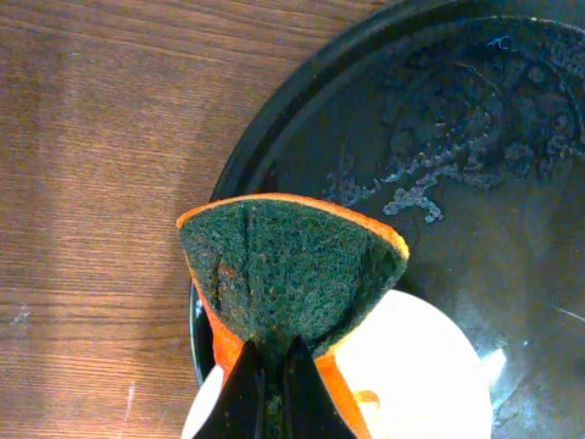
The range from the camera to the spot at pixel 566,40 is 23 centimetres.
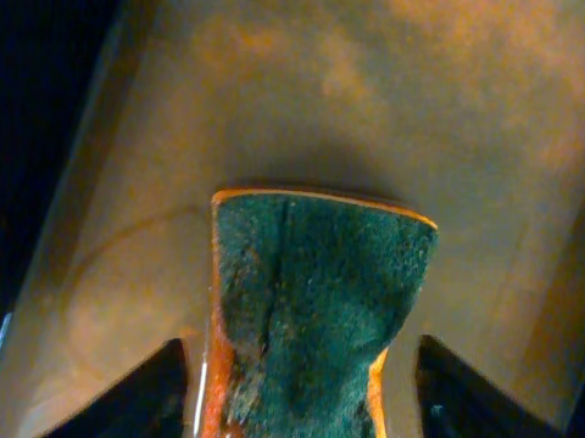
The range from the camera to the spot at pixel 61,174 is 12 centimetres.
